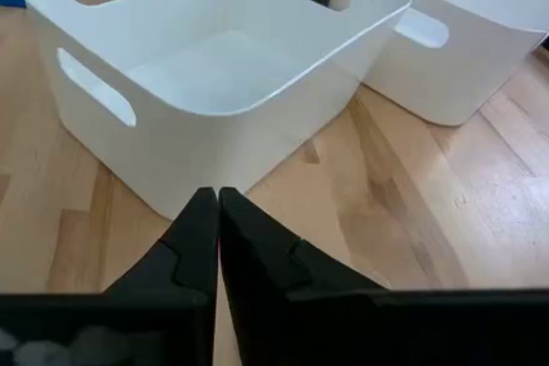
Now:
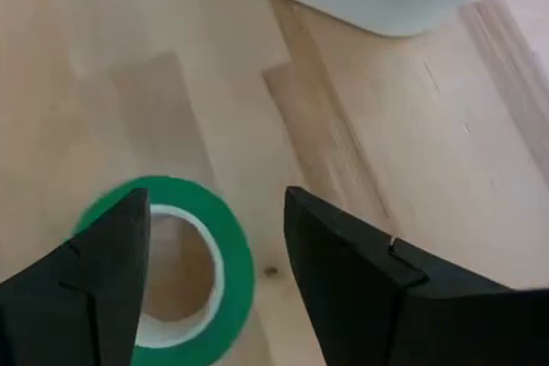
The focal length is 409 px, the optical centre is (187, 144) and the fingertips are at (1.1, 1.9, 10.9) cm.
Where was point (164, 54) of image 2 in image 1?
[5, 175]
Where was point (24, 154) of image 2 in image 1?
out of view
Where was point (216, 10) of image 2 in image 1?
[59, 162]
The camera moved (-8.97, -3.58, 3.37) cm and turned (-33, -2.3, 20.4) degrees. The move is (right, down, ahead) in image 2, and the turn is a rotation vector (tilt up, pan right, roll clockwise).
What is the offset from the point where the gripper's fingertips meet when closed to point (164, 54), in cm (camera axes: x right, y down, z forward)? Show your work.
Same point in image 1: (5, 175)
Lens distortion: small
Corrected for the turn = (5, 175) rotated by (33, 2.3, -20.4) degrees = (-10, -4)
Shift in x = -10 - 164 = -174 px
Pixels from centre = -10 - 187 = -197 px
Depth = (focal length * move right - pixels from centre * move ahead) / shift = (409 * (-8.97) - (-197) * 3.37) / (-174) = (-3668.73 - (-663.89)) / (-174) = -3004.84 / (-174) = 17.3 cm
Right of the camera = (x - centre x) * depth / focal length = (164 - 187) * 17.3 / 409 = -1.0 cm
Down from the camera = (y - centre y) * depth / focal length = (54 - 144) * 17.3 / 409 = -3.8 cm
Offset = (right, down, depth) - fingertips = (-1.0, -3.8, 17.3) - (1.1, 1.9, 10.9) = (-2.1, -5.7, 6.4) cm
Between the fingers? no
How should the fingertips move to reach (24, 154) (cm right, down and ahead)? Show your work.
Same point in image 1: out of view, so can't triangulate
Depth ~ 16.5 cm
Right of the camera = (x - centre x) * depth / focal length = (24 - 187) * 16.5 / 409 = -6.6 cm
Down from the camera = (y - centre y) * depth / focal length = (154 - 144) * 16.5 / 409 = 0.4 cm
Offset = (right, down, depth) - fingertips = (-6.6, 0.4, 16.5) - (1.1, 1.9, 10.9) = (-7.7, -1.5, 5.6) cm
Between the fingers? no
